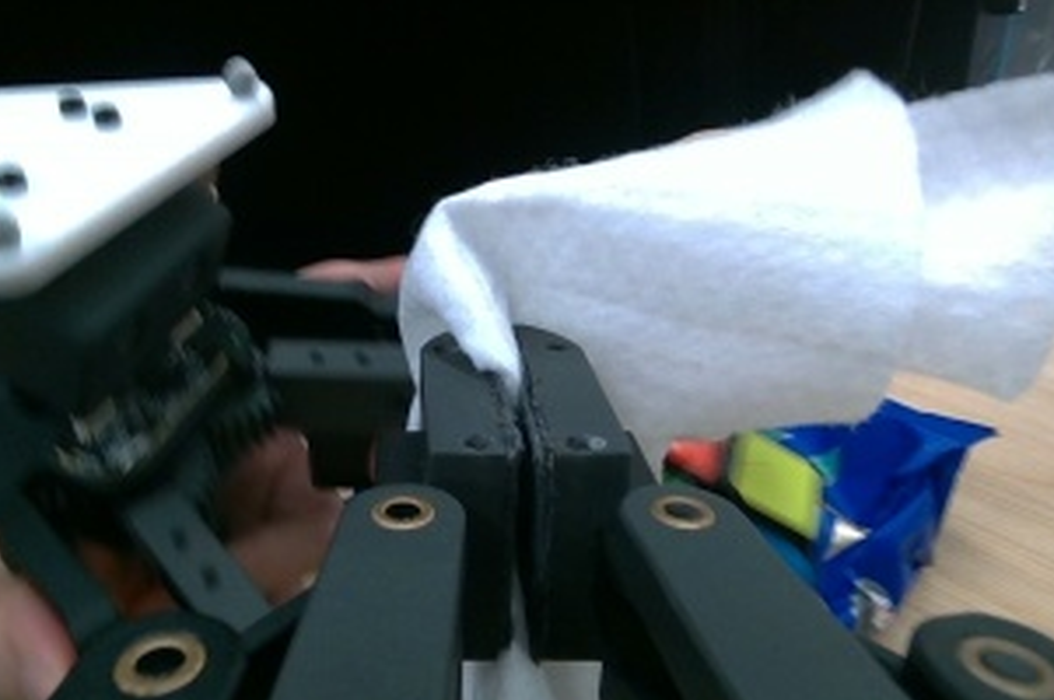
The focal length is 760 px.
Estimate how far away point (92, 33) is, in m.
0.77
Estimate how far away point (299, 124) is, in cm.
94.2
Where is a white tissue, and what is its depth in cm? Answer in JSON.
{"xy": [765, 264], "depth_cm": 10.1}
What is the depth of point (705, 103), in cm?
126.4
